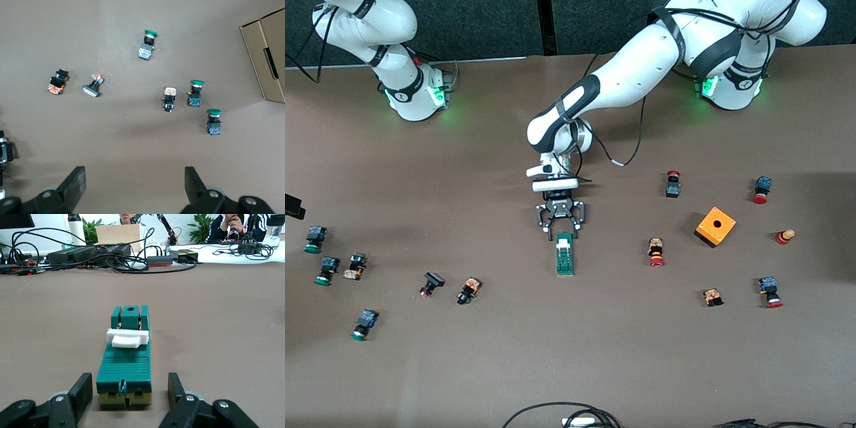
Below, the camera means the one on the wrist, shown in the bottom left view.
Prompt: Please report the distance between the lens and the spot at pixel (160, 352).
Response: 20.4 cm

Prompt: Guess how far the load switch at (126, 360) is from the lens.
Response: 15.1 cm

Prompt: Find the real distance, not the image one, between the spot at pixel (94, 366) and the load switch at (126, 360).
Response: 5.7 cm

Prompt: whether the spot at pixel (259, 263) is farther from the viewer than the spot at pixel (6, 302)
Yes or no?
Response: yes

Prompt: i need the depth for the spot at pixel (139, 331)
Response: 16.1 cm

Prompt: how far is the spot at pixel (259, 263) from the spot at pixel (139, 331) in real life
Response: 59.2 cm

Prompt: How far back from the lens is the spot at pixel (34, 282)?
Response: 50.4 cm

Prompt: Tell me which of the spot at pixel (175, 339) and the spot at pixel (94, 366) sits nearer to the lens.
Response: the spot at pixel (94, 366)

